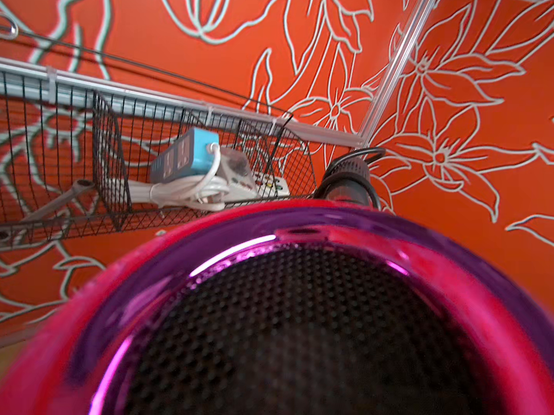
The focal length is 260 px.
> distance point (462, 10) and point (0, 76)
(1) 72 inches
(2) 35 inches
2
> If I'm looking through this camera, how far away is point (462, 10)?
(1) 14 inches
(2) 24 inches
2
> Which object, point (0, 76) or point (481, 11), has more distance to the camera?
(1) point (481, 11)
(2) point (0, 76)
1
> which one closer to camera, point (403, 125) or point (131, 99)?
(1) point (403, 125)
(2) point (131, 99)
2
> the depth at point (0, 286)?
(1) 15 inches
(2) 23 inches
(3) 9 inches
1
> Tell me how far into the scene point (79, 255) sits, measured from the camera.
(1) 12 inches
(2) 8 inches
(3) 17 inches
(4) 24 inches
3
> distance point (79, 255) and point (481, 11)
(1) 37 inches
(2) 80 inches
1
